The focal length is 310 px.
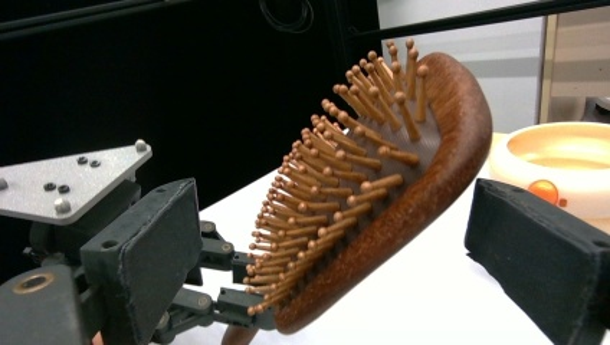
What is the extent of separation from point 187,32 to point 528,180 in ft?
4.079

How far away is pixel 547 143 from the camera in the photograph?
0.248m

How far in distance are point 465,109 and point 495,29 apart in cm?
146.3

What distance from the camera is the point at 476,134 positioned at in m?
0.073

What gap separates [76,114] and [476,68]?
155.1 cm

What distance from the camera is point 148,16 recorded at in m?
1.069

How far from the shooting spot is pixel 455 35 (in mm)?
1342

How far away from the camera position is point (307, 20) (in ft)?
4.730

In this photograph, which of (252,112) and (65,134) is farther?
(252,112)

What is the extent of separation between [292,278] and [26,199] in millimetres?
126

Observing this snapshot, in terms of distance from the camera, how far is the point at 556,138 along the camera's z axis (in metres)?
0.245

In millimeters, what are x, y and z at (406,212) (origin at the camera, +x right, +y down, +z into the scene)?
(27, 10, 81)

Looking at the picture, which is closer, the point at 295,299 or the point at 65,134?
the point at 295,299

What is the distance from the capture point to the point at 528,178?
20.7cm

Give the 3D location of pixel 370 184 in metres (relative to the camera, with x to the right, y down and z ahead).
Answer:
(0.019, 0.004, 0.090)

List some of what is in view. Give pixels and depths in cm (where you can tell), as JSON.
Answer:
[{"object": "bowl", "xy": [553, 168]}, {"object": "hairbrush", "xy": [381, 194], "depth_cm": 8.9}]

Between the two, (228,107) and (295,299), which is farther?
(228,107)

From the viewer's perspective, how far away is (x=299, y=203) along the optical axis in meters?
0.111
